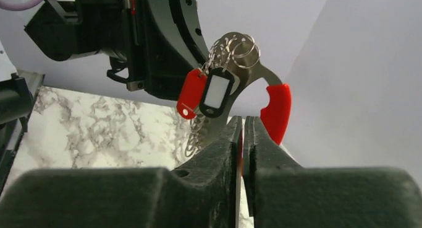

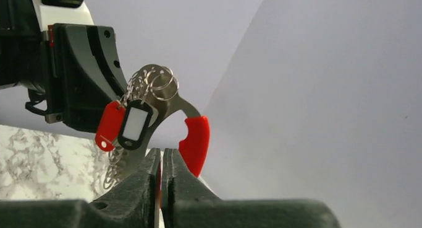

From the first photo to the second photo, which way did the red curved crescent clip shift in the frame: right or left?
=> left
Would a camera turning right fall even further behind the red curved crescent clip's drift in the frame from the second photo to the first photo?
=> no
